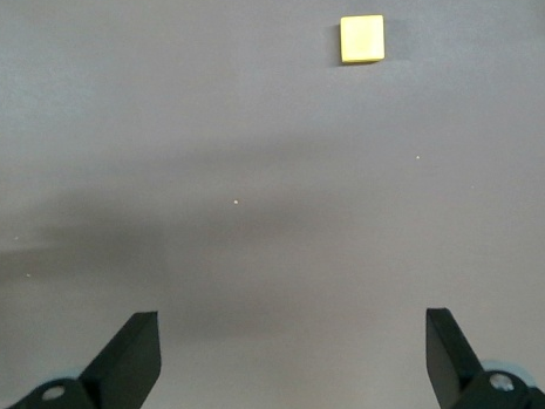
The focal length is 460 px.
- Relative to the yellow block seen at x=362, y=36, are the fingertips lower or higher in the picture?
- Lower
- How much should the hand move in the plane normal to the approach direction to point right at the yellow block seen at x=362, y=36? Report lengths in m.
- Right: 0.059m, up: 0.150m
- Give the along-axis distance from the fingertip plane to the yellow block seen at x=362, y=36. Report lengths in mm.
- 369mm
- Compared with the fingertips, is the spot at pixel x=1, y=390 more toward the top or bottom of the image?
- Bottom
